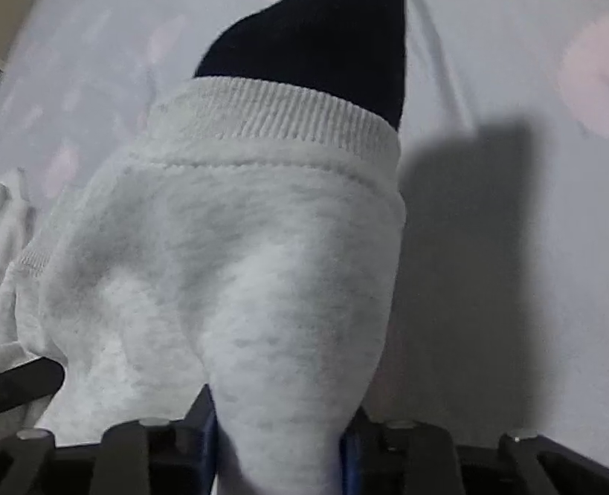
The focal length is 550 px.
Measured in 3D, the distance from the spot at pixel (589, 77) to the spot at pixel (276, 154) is 15.3 cm.
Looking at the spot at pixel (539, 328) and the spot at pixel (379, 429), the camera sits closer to the spot at pixel (379, 429).
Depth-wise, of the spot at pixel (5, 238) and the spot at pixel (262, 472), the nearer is the spot at pixel (262, 472).
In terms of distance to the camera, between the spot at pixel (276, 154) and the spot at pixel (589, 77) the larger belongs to the spot at pixel (589, 77).
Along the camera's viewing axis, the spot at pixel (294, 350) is 10.5 cm out.
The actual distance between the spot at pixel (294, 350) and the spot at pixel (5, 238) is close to 52.1 cm.
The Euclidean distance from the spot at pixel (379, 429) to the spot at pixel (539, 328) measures 9.9 cm.
